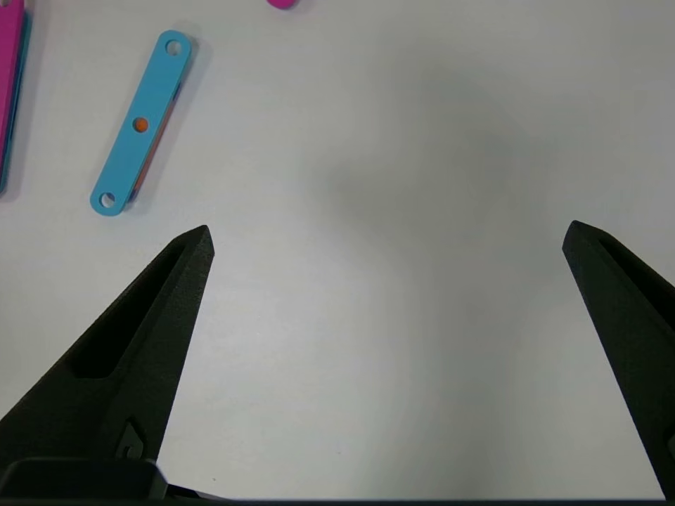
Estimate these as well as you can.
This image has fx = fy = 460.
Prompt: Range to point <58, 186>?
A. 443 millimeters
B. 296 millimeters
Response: B

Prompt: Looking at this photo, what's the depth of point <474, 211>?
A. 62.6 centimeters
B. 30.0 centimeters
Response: B

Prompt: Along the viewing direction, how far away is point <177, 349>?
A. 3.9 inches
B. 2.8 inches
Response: A

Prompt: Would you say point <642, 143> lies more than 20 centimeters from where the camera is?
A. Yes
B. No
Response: A

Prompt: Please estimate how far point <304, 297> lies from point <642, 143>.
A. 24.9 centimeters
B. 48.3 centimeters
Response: A

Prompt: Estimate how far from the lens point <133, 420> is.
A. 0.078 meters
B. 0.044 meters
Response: A

